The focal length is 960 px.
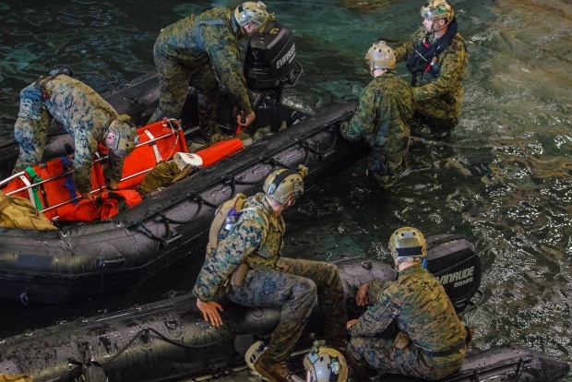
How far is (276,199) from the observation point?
5.45m

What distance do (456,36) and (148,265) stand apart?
3.44 meters

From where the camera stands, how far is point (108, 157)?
6.80 metres

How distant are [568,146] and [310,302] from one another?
4.15 m

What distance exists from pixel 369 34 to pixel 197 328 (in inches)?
225

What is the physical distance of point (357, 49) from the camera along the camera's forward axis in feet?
33.4

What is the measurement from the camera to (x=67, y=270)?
599 centimetres

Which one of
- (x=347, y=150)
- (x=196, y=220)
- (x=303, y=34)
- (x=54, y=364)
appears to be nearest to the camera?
(x=54, y=364)

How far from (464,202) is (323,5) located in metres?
4.02

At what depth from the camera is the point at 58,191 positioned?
22.2 ft

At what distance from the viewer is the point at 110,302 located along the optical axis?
642 cm

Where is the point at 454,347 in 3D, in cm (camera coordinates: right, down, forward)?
(93, 87, 536)

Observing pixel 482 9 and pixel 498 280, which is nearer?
pixel 498 280

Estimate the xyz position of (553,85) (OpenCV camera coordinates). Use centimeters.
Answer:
(265, -105, 977)

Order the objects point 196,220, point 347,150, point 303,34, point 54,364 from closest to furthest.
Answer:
point 54,364 < point 196,220 < point 347,150 < point 303,34

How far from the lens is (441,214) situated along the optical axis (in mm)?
7688

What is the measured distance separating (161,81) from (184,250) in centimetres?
167

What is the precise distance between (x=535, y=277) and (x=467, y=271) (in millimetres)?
993

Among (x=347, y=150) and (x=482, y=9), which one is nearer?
(x=347, y=150)

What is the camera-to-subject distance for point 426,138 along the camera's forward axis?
868 centimetres

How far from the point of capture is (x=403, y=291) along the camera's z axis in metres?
5.31

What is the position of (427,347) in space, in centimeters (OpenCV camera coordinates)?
(78, 87, 534)

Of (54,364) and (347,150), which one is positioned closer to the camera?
(54,364)
